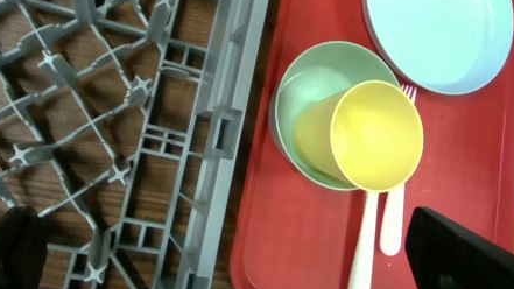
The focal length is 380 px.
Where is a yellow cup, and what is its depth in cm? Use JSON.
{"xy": [359, 128], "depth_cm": 32.0}
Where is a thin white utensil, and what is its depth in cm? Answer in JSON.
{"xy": [391, 235], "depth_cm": 34.5}
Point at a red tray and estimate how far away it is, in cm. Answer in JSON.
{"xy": [300, 218], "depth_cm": 33.3}
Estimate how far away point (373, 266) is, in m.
0.345
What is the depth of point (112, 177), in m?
0.278
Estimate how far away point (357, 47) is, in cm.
31.0
